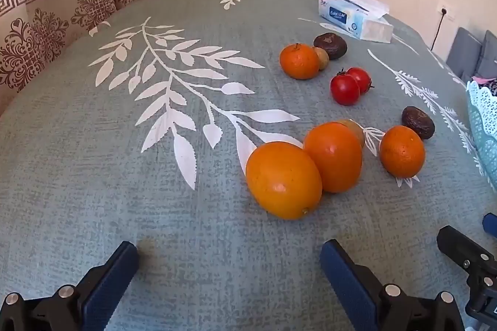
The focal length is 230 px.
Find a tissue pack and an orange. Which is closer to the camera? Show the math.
Tissue pack: at (345, 13), depth ≈ 26.7 cm
Orange: at (282, 177), depth ≈ 10.5 cm
Compare the depths: 10.5 < 26.7
Closer: orange
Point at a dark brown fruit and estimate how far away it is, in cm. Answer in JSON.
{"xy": [336, 47], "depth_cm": 21.1}
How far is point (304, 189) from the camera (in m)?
0.10
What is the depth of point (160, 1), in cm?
36.5
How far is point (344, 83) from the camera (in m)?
0.17
